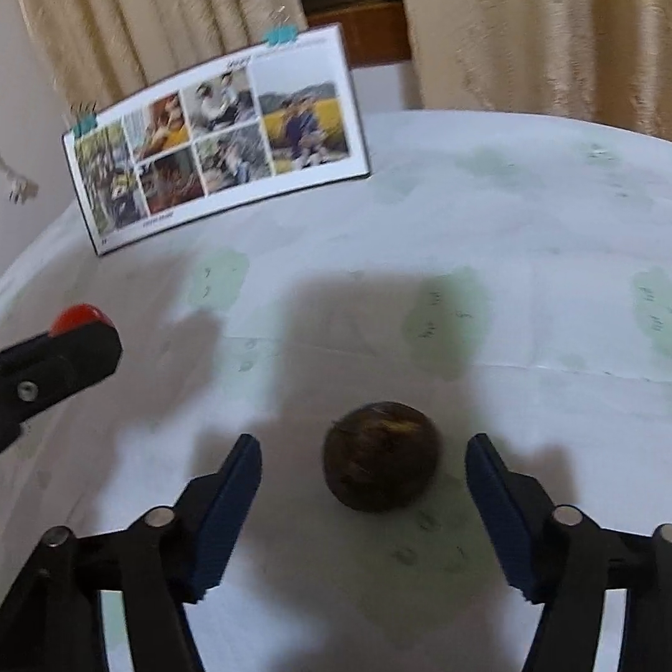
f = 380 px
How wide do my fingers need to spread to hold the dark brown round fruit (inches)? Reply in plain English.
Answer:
The dark brown round fruit: about 1.6 inches.
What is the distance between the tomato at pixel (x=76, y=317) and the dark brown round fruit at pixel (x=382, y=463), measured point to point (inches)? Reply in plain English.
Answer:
I'd say 4.4 inches.
